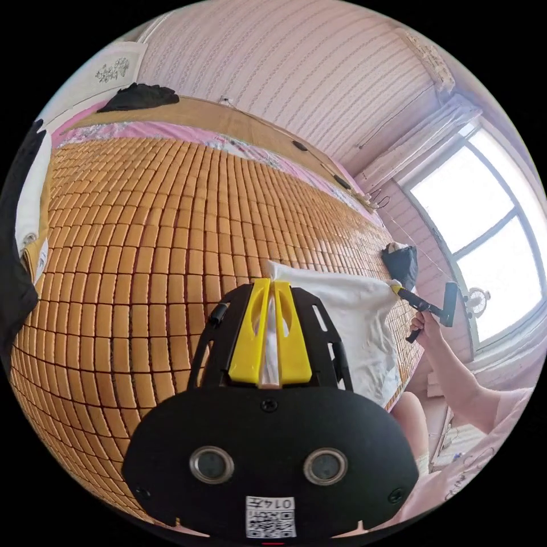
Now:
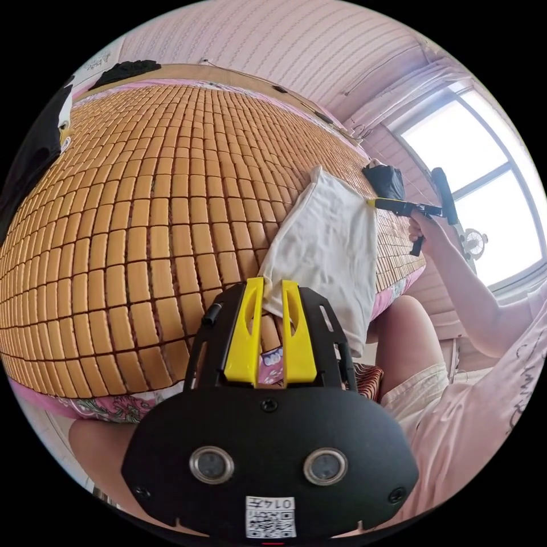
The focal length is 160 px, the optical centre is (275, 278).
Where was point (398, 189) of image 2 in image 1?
[413, 272]
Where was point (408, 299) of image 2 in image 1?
[409, 397]
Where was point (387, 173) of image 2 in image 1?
[406, 260]
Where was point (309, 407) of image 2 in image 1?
on the gripper
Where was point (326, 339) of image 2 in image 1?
on the gripper
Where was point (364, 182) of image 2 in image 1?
[384, 275]
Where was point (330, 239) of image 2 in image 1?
hidden
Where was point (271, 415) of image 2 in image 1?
on the gripper
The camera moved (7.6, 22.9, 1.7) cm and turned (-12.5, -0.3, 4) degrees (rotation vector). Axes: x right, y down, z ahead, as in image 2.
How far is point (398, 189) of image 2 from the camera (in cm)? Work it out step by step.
Match in image 1: (413, 272)
Lens distortion: too large to triangulate
Depth by eye: about 57.1 cm
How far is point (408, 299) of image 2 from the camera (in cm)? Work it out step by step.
Match in image 1: (409, 397)
Lens distortion: too large to triangulate
Depth by eye: about 38.1 cm
